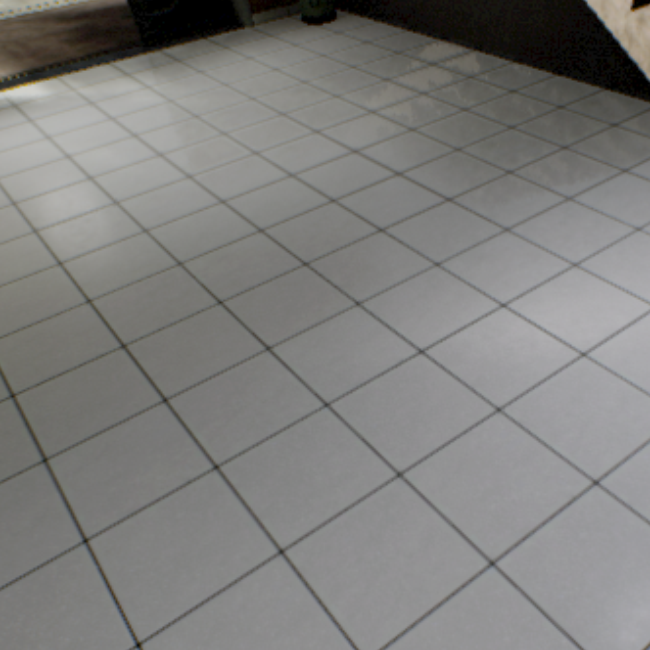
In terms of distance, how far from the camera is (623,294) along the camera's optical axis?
2858 millimetres

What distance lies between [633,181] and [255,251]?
227 cm

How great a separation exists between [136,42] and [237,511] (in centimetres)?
649

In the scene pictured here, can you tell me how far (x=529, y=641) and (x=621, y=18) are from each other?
4.53 m

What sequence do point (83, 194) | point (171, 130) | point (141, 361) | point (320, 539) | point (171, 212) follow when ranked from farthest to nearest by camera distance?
point (171, 130) → point (83, 194) → point (171, 212) → point (141, 361) → point (320, 539)

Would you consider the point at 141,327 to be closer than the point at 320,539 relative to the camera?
No

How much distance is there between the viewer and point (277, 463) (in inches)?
94.6

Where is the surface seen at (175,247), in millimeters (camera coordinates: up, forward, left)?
(396, 3890, 807)

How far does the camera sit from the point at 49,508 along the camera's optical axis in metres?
2.43

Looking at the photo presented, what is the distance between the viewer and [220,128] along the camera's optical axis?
208 inches

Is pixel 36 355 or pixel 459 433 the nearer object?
pixel 459 433

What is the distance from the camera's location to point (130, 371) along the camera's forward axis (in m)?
3.03

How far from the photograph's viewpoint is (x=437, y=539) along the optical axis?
198cm

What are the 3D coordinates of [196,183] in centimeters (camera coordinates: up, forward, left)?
(88, 455, 79)

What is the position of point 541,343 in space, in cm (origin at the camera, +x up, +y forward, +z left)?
(-8, 268, -96)

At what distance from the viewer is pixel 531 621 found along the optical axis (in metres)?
1.68

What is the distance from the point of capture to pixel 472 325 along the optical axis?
2.86 metres

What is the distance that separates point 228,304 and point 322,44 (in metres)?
4.31

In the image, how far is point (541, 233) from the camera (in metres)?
3.40

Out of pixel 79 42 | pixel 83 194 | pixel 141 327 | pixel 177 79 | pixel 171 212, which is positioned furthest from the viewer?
pixel 79 42

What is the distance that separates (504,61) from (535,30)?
0.35 m

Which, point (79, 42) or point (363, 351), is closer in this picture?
point (363, 351)

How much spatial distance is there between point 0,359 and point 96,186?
180 centimetres
